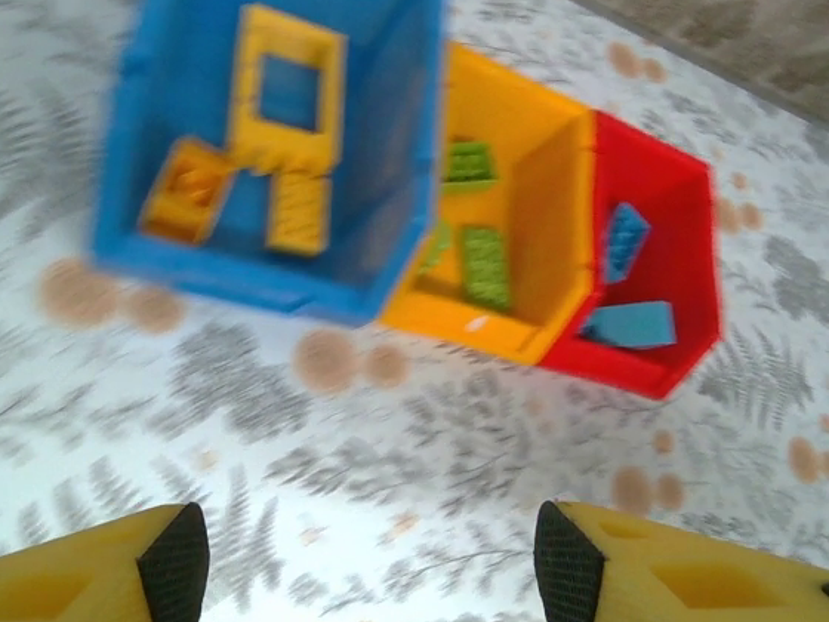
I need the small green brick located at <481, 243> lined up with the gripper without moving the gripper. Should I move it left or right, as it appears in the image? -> left
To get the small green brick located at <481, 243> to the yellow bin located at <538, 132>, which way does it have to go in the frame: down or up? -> up
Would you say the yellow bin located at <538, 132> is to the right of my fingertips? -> yes
